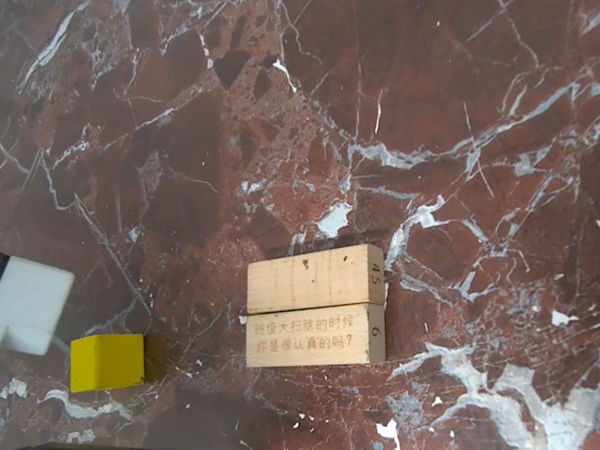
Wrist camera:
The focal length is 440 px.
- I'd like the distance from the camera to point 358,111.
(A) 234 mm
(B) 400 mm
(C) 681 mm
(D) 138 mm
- (A)
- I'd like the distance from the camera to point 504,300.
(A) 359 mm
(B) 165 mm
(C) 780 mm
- (B)
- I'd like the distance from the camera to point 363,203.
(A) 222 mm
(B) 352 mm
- (A)
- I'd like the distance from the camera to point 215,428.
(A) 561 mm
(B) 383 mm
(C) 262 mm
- (C)
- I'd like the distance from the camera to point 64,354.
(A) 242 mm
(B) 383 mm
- (B)
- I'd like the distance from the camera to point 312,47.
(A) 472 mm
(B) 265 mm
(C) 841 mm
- (B)
